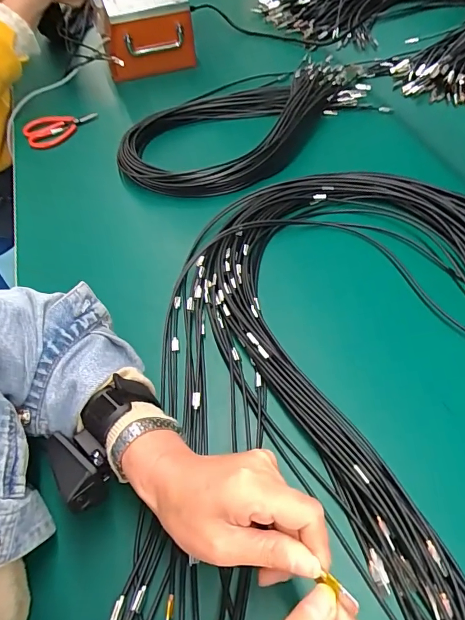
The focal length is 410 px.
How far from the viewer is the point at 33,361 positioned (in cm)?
34.2

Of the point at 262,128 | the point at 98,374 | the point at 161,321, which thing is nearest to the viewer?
the point at 98,374

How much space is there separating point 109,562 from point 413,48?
0.96m

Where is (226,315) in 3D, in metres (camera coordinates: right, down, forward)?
(-0.007, 0.006, 0.466)

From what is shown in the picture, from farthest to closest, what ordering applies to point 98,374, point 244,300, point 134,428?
point 244,300
point 98,374
point 134,428

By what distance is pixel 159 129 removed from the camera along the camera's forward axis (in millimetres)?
729

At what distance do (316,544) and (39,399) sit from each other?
0.818ft

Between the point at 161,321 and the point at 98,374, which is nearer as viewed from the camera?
the point at 98,374

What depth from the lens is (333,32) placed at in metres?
0.89

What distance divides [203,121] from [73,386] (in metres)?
0.57

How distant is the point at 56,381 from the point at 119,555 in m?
0.16

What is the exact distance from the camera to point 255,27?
1.01 metres

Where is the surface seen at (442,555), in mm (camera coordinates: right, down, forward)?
(161, 188, 316)

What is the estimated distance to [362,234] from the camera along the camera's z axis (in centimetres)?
54.8

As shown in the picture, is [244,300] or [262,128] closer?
[244,300]

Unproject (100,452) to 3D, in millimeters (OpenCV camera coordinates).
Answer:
(-102, 110, 318)

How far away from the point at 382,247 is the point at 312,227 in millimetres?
95

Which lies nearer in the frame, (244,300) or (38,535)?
(38,535)

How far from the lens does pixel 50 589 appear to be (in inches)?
12.99

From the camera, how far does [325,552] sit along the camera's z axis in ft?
0.74

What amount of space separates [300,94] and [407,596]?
69.6 centimetres

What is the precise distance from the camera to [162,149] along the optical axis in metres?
0.76

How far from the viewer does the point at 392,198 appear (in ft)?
1.84
